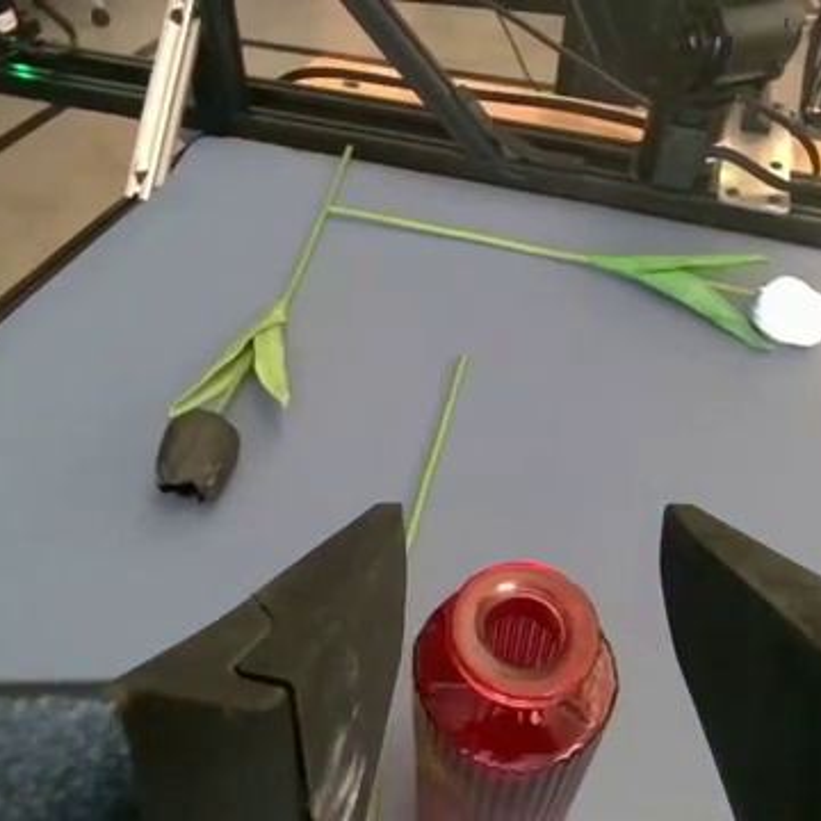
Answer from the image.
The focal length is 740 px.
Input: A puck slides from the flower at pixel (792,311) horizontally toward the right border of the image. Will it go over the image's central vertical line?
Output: no
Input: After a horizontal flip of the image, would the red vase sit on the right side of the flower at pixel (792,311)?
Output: yes
